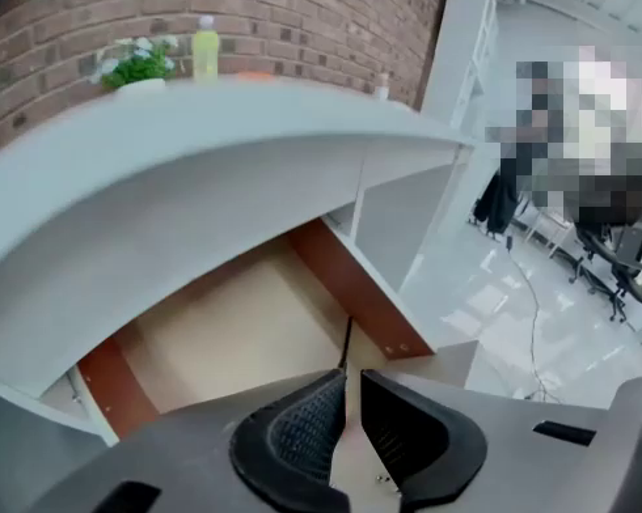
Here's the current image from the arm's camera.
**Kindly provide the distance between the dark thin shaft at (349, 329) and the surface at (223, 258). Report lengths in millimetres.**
I get 223 millimetres.

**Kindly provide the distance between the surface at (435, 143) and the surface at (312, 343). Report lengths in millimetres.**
I get 400 millimetres.

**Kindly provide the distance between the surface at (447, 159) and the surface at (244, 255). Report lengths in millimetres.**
I get 526 millimetres.

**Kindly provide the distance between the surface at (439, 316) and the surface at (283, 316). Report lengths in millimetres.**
I get 1012 millimetres.

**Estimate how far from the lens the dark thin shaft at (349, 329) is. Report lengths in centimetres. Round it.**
It's 28 centimetres away.

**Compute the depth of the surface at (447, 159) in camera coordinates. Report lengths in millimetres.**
Close to 430 millimetres.

